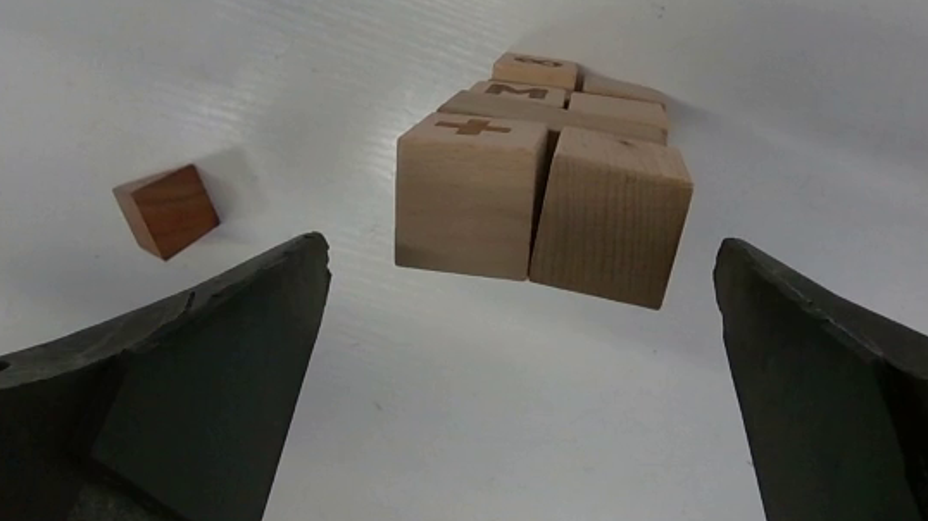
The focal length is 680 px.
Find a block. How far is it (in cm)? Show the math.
Pixel: (616, 206)
Edge pixels: (544, 202), (681, 232)
Span in pixels = sqrt((681 - 544)**2 + (232 - 202)**2) = 140 px
Real span ~ 2.9 cm
Depth = focal length * real span / span in pixels = 680 * 2.9 / 140 = 14.1 cm
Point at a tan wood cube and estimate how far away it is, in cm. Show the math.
Pixel: (516, 68)
Edge pixels: (493, 64), (579, 77)
Span in pixels = sqrt((579 - 493)**2 + (77 - 64)**2) = 87 px
Real span ~ 3.0 cm
Depth = focal length * real span / span in pixels = 680 * 3.0 / 87 = 23.4 cm
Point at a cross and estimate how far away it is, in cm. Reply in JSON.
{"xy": [473, 128], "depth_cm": 15.3}
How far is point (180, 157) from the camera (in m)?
0.29
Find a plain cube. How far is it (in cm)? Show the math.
Pixel: (168, 207)
Edge pixels: (153, 176), (186, 246)
Span in pixels = sqrt((186 - 153)**2 + (246 - 176)**2) = 77 px
Real span ~ 3.1 cm
Depth = focal length * real span / span in pixels = 680 * 3.1 / 77 = 27.4 cm
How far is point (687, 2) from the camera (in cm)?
25.6
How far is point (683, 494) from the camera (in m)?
0.32
